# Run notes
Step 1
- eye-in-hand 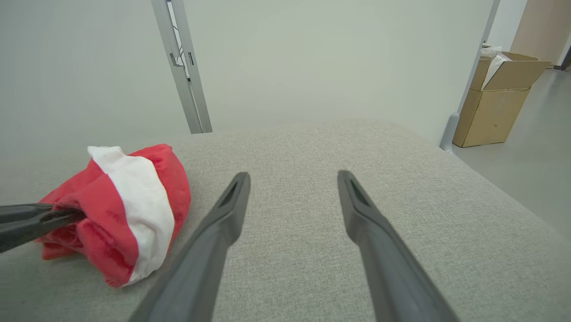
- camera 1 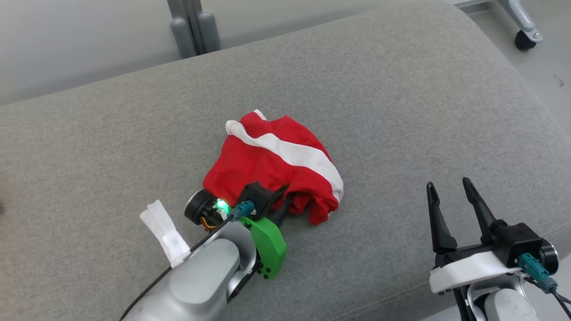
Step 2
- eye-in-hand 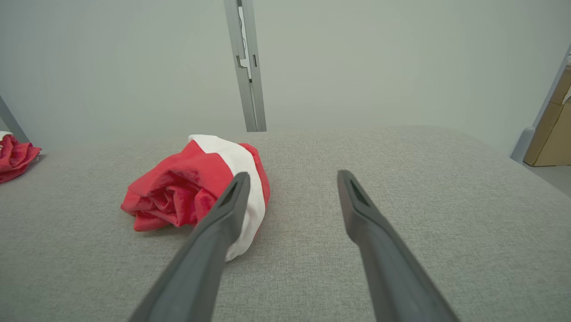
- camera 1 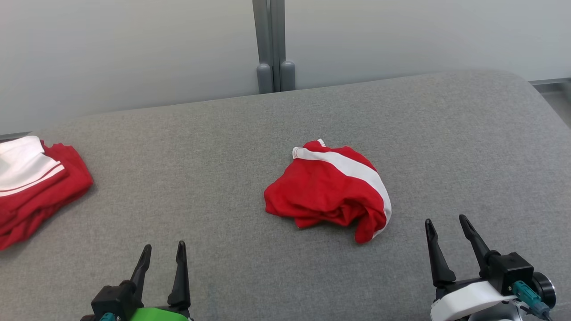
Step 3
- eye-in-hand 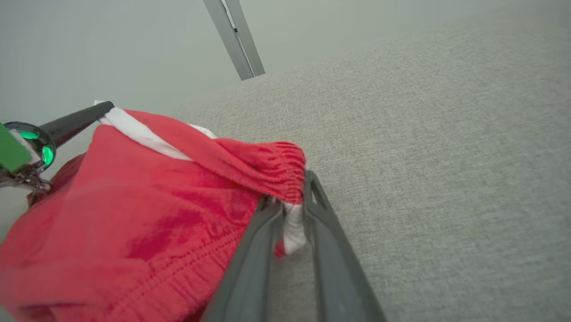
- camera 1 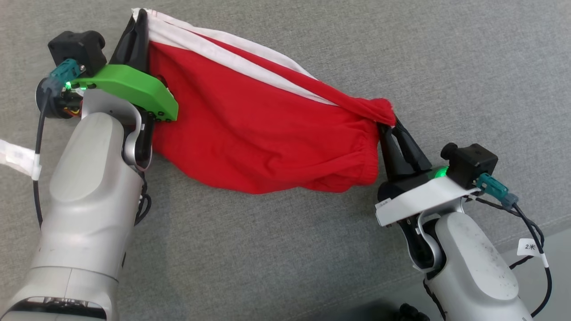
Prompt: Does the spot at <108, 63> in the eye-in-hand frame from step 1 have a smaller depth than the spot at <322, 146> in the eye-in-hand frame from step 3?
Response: nope

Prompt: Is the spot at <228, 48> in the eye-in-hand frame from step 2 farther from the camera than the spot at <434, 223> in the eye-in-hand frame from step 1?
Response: yep

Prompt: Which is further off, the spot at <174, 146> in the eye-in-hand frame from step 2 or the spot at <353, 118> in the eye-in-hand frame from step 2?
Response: the spot at <353, 118> in the eye-in-hand frame from step 2

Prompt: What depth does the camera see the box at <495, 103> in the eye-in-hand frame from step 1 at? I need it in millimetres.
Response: about 1023 mm

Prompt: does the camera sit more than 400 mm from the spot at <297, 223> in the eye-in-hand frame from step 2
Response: nope

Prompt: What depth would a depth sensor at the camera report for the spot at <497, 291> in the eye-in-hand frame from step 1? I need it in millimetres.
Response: about 180 mm

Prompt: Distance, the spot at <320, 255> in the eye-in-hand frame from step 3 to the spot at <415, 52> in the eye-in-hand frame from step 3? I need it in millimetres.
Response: about 251 mm

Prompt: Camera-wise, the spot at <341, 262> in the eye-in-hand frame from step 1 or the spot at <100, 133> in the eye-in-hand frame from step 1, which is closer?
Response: the spot at <341, 262> in the eye-in-hand frame from step 1

